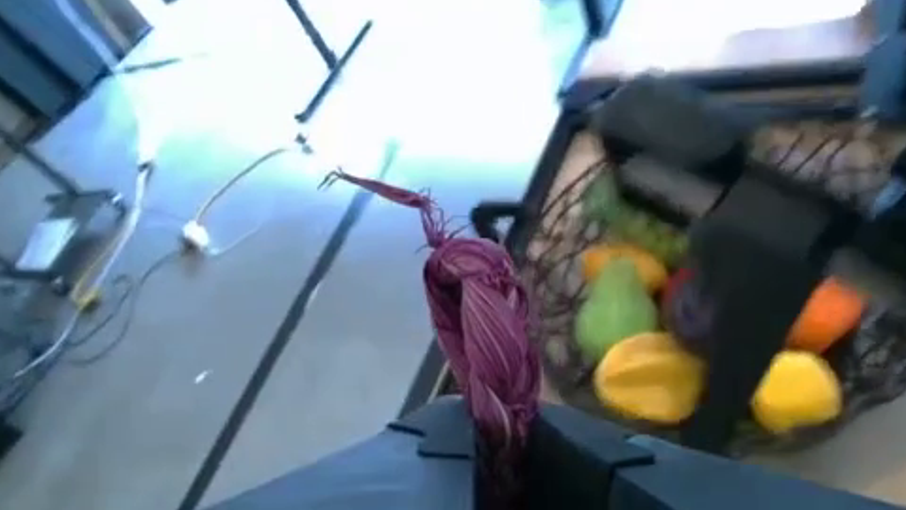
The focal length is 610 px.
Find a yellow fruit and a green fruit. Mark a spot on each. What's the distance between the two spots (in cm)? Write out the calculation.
Yellow fruit: at (797, 399), depth ≈ 40.8 cm
Green fruit: at (616, 314), depth ≈ 51.4 cm
Offset across the image ≈ 11.0 cm
Depth offset = 51.4 - 40.8 = 10.6 cm
Straight-line distance = √(offset across the image² + depth offset²) = √(11.0² + 10.6²) = 15.3 cm
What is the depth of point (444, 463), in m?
0.07
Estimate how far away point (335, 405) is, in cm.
183.3
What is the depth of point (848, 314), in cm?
44.2
